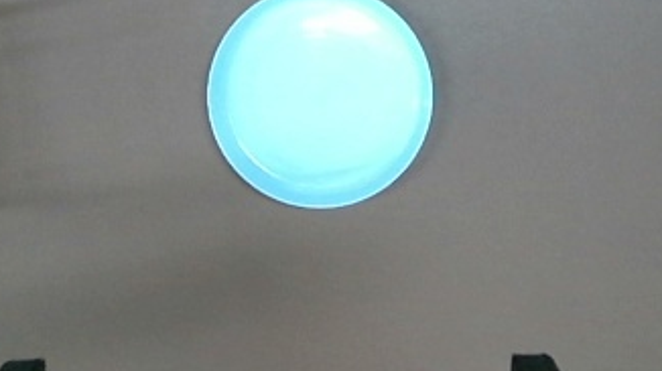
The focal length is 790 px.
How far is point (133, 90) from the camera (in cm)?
66.7
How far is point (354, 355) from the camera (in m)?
0.68
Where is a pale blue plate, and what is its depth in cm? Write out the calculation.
Pixel: (319, 73)
Edges: (208, 96), (431, 96)
Apparent size = 431 - 208 = 223 px
Physical size ~ 18.6 cm
Depth = focal length * physical size / apparent size = 790 * 18.6 / 223 = 65.9 cm
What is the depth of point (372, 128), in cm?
66.6
